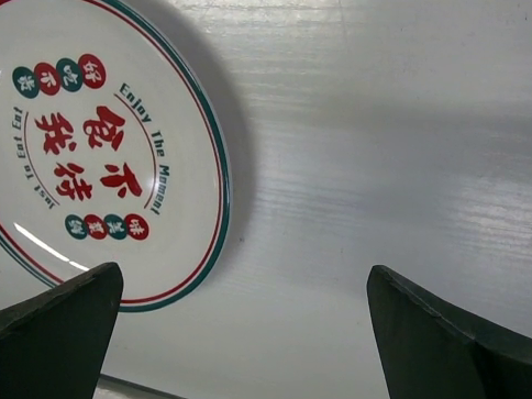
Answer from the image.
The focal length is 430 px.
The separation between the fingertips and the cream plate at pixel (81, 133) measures thirteen centimetres.
